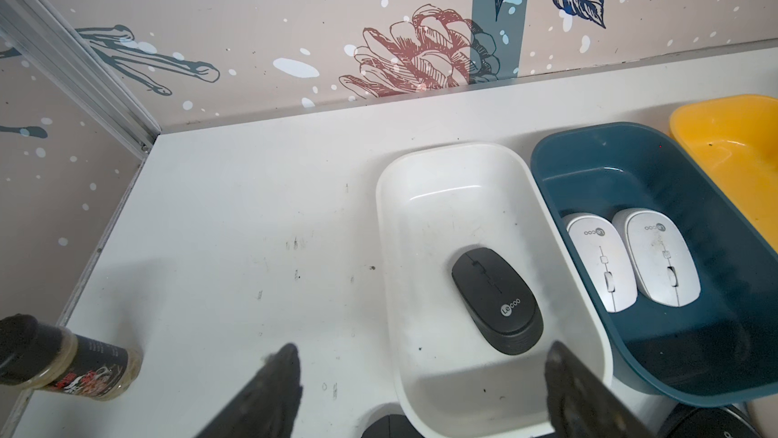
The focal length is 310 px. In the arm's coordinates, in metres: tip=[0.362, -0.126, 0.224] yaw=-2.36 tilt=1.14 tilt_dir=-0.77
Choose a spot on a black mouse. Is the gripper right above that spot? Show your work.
Black mouse: at (496, 293)
Where the gripper would land: (429, 410)
Offset right in the picture: about 0.064 m
Offset up in the picture: about 0.082 m
Picture right, in the arm's axes = (cos(yaw), sin(yaw)) = (cos(-2.36), sin(-2.36)) = (-0.710, -0.704)
Picture up, in the arm's axes = (-sin(yaw), cos(yaw)) = (0.704, -0.710)
Move = offset right * picture right + offset up * picture up = 0.064 * (-0.710, -0.704) + 0.082 * (0.704, -0.710) = (0.012, -0.103) m
Goal = tip + move = (0.362, -0.126) + (0.012, -0.103) = (0.374, -0.229) m
Distance to move = sqrt(0.012^2 + (-0.103)^2) = 0.104 m
Lined up (within 0.02 m)? 0.104 >= 0.02, so no
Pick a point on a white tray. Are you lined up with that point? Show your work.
White tray: at (460, 199)
Where the gripper would land: (429, 410)
Offset right in the picture: about 0.042 m
Offset up in the picture: about 0.201 m
Picture right, in the arm's axes = (cos(yaw), sin(yaw)) = (cos(-2.36), sin(-2.36)) = (-0.710, -0.704)
Picture up, in the arm's axes = (-sin(yaw), cos(yaw)) = (0.704, -0.710)
Move = offset right * picture right + offset up * picture up = 0.042 * (-0.710, -0.704) + 0.201 * (0.704, -0.710) = (0.112, -0.172) m
Goal = tip + move = (0.362, -0.126) + (0.112, -0.172) = (0.474, -0.298) m
Distance to move = sqrt(0.112^2 + (-0.172)^2) = 0.205 m
Lined up (within 0.02 m)? 0.205 >= 0.02, so no
